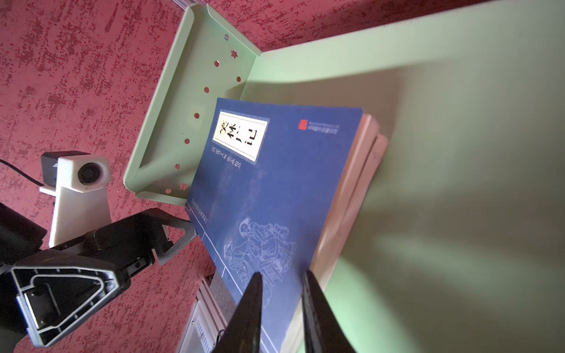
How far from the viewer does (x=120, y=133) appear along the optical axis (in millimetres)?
484

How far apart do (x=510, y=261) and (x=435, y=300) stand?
2.9 centimetres

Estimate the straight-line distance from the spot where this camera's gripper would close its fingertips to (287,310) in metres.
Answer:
0.01

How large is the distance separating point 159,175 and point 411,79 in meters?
0.24

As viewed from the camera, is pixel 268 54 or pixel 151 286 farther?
pixel 151 286

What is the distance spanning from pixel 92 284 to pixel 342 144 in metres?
0.21

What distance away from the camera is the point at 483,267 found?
7.5 cm

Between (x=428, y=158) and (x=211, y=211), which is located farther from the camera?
(x=211, y=211)

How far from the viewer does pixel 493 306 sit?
0.07 meters

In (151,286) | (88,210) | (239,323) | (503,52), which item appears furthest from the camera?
(151,286)

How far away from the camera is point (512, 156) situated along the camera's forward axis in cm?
7.6

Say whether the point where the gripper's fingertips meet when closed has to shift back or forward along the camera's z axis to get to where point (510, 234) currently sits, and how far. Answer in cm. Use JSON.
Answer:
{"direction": "back", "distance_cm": 2.3}

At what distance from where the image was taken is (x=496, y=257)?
0.241ft

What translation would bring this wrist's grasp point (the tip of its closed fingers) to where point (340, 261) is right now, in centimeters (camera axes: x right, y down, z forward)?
(3.4, -0.4, 1.7)

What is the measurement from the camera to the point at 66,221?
0.19m

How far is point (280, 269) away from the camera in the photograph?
10.6cm

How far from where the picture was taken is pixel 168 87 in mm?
200

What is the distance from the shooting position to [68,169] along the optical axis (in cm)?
18.2

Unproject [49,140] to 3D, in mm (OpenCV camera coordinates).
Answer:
(-481, -64, 413)

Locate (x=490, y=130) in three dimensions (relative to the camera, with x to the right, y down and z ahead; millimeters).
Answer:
(88, -16, 82)

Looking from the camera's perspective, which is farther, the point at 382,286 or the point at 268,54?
the point at 268,54

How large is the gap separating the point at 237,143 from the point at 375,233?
0.414 ft

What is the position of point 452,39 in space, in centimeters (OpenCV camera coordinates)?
(8.7, -6.2, 9.9)

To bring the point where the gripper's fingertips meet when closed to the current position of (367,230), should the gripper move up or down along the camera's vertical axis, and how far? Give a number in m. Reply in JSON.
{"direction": "up", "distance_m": 0.021}

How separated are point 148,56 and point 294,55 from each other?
1.553 feet

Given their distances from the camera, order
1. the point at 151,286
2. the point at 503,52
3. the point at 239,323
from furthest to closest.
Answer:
the point at 151,286 → the point at 503,52 → the point at 239,323

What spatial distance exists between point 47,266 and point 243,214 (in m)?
0.15
